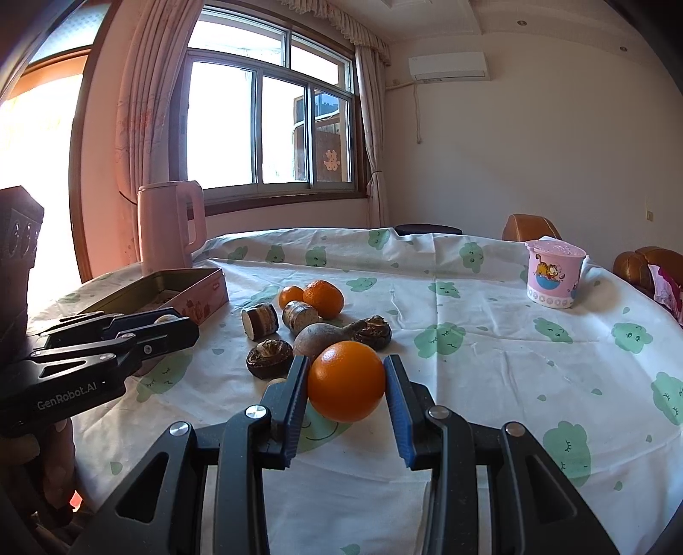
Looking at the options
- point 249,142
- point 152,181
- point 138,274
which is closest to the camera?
point 138,274

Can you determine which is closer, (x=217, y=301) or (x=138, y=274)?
(x=217, y=301)

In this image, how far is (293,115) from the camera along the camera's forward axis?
5.384 ft

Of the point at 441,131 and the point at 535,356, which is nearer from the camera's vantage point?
the point at 535,356

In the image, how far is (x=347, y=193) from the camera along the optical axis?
2.171 metres

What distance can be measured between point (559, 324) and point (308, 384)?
1.037 feet

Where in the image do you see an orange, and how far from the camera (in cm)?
(347, 387), 10.1 cm

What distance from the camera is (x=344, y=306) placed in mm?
324

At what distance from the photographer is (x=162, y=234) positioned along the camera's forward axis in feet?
1.536

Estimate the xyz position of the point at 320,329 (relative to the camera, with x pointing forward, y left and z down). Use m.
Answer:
(0.182, 0.017, 0.025)

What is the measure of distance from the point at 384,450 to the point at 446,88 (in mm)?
2870

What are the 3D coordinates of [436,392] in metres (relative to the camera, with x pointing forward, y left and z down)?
(0.172, -0.067, 0.071)

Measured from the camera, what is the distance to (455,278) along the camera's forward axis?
40.3 centimetres

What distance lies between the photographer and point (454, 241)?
442mm

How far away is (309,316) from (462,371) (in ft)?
0.492

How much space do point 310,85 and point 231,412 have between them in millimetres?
2271

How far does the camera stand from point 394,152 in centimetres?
238.1

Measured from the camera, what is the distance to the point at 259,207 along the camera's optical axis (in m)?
1.494
